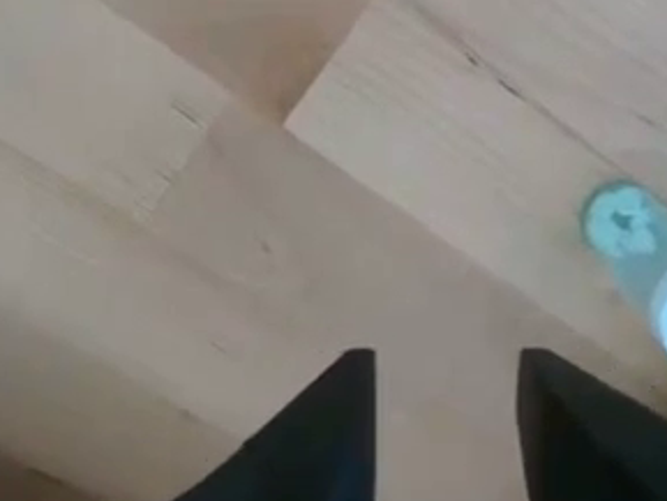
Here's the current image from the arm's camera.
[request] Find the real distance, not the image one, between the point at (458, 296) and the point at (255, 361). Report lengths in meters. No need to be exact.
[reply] Somewhere around 0.07 m.
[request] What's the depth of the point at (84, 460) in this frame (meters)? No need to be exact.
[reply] The camera is 0.25 m from the point at (84, 460).
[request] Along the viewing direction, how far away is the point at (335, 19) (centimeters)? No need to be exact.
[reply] 19 cm from the camera.
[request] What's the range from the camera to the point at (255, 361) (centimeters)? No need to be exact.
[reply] Around 24 cm.
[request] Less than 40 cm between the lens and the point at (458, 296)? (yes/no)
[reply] yes
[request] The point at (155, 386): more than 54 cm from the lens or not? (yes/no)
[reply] no
